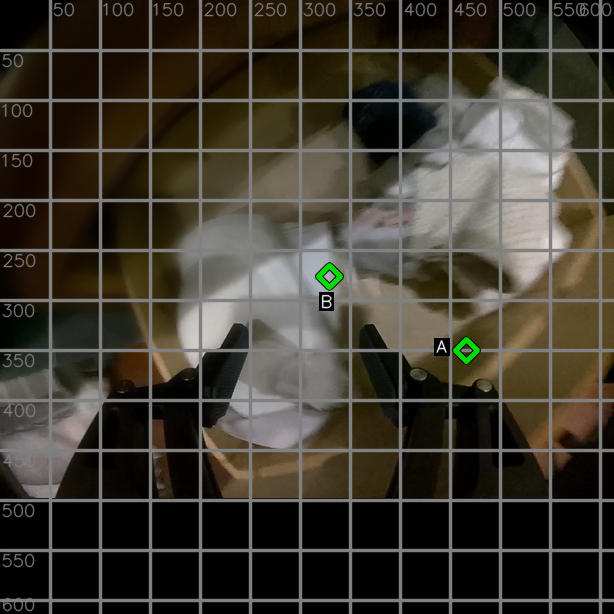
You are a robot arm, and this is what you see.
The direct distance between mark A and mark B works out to 11 cm.
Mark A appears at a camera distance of 12 cm.
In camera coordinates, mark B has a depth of 15 cm.
